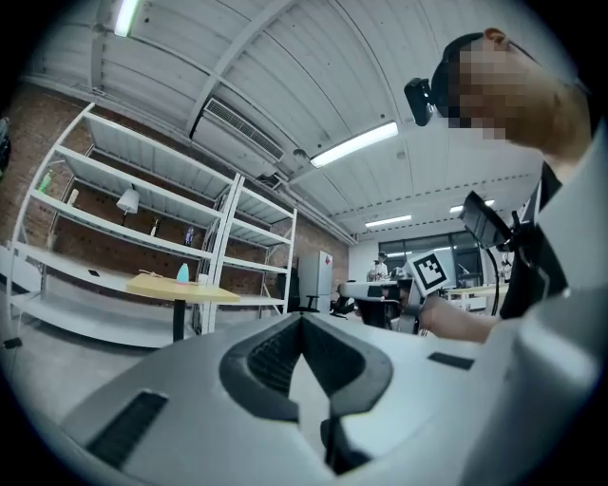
Question: Range to point (374, 233)? Reply in plain English.
Answer: From where the picture was taken, point (374, 233) is about 487 centimeters away.

Question: Range to point (259, 120)? Reply in plain English.
Answer: From where the picture was taken, point (259, 120) is about 158 centimeters away.

Question: Range to point (280, 194)? Reply in plain English.
Answer: From where the picture was taken, point (280, 194) is about 260 centimeters away.

Question: Range to point (243, 161)? Reply in plain English.
Answer: From where the picture was taken, point (243, 161) is about 195 centimeters away.

Question: Range to point (292, 142)? Reply in plain English.
Answer: From where the picture was taken, point (292, 142) is about 196 centimeters away.

Question: Range to point (395, 217)? Reply in plain English.
Answer: From where the picture was taken, point (395, 217) is about 308 centimeters away.

